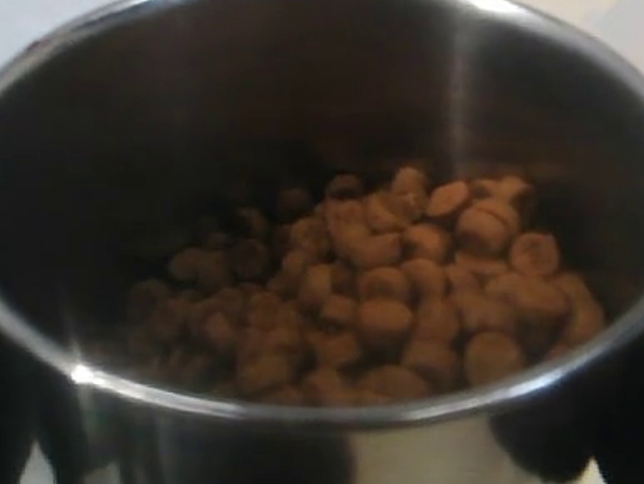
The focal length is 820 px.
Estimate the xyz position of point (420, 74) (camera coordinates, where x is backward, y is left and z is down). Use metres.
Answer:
(-0.130, -0.016, -0.027)

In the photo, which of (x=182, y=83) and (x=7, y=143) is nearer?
(x=7, y=143)

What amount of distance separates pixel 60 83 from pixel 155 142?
2.1 cm

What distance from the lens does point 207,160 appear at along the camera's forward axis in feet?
0.449

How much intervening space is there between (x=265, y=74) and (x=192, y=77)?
0.039 ft

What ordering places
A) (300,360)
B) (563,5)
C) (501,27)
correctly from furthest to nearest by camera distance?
(563,5)
(501,27)
(300,360)

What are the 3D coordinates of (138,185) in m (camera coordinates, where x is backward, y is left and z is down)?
(-0.131, 0.029, -0.009)

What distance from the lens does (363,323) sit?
0.100 meters

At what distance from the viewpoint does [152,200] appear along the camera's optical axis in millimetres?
134

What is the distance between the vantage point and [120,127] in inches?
4.91

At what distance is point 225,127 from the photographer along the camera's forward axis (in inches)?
5.31

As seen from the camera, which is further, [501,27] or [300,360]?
[501,27]

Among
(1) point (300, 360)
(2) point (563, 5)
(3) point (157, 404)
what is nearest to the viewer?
(3) point (157, 404)

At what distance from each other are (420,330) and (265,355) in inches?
0.84

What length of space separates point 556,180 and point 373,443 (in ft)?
0.207

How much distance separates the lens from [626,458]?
9.9 cm

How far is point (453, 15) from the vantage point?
0.123 m

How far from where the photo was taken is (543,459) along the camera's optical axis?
0.275 feet

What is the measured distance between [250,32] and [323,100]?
17mm

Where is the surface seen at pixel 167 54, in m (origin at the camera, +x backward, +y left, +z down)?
(-0.124, 0.024, -0.029)

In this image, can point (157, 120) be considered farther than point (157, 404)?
Yes

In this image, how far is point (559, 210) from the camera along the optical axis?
0.123m
